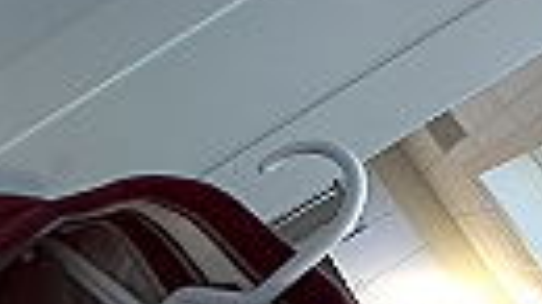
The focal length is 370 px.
Assess if pixel [510, 176] is at a larger distance from the camera than pixel [460, 18]. Answer: yes
For this image, determine the depth of pixel [473, 110]. [meters] Leave out the unit. Answer: 2.68
Depth-wise, which is further back, pixel [439, 31] or pixel [514, 110]? Answer: pixel [514, 110]
How do pixel [173, 156] and pixel [523, 256] compare, which is closer to the camera? Answer: pixel [173, 156]
Tell me the distance between pixel [473, 110] and pixel [523, 256]. [meters] Leave out the unit. Answer: 1.44
